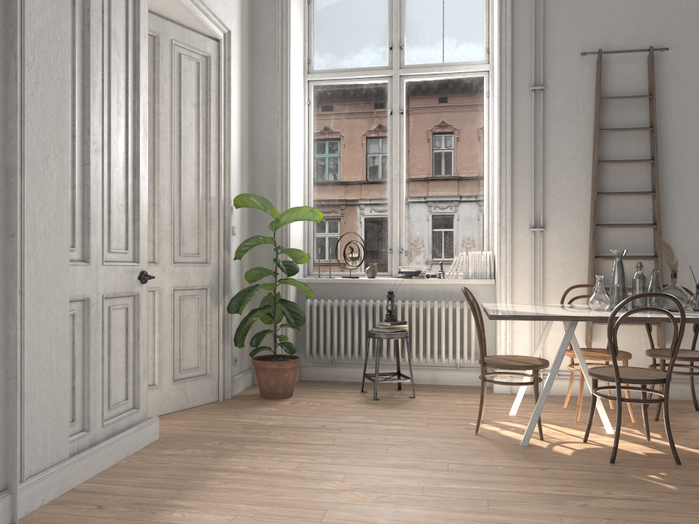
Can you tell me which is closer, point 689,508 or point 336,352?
point 689,508

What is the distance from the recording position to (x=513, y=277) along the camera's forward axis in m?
5.02

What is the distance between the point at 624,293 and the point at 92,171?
3268mm

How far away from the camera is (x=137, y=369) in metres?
3.55

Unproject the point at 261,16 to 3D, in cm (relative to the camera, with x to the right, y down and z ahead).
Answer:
(-78, -224, 540)

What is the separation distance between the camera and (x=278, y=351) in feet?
17.5

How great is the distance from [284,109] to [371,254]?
5.06ft

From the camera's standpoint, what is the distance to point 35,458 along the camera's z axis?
265cm

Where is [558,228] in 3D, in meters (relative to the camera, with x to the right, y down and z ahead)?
(1.72, -0.32, 4.96)

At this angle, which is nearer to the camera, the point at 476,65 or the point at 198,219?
the point at 198,219

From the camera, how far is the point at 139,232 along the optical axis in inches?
140

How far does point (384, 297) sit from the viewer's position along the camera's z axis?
5.49 metres

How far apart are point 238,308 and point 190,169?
111 centimetres

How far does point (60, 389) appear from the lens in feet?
9.25

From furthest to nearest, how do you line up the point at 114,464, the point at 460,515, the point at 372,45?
the point at 372,45 → the point at 114,464 → the point at 460,515

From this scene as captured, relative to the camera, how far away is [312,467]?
3.17m

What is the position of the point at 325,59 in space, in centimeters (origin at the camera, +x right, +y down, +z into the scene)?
(-23, -200, 582)

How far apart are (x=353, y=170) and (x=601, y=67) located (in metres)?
2.29

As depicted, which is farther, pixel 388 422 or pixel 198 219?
pixel 198 219

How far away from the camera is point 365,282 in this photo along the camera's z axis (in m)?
5.45

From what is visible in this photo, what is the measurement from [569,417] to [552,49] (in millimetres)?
2935

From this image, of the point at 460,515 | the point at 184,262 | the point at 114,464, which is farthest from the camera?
the point at 184,262

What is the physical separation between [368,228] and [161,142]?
7.16ft
